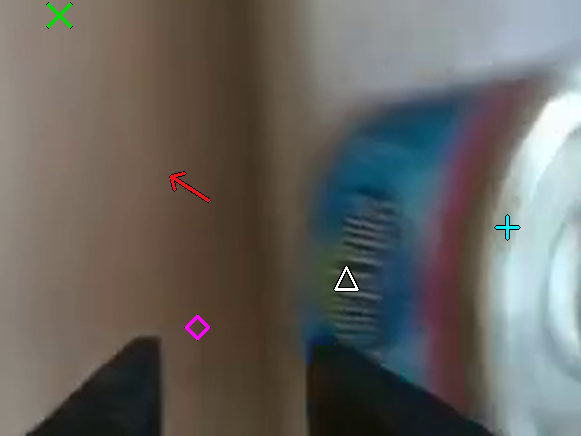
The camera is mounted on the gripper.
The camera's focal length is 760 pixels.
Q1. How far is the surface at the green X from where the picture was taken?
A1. roughly 16.3 cm

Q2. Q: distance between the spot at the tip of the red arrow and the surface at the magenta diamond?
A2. roughly 3.9 cm

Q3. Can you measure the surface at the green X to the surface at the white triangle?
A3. roughly 8.6 cm

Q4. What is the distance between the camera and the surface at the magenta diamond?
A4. roughly 19.0 cm

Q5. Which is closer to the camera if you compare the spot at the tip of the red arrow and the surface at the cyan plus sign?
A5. the surface at the cyan plus sign

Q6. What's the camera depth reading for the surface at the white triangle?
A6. roughly 13.6 cm

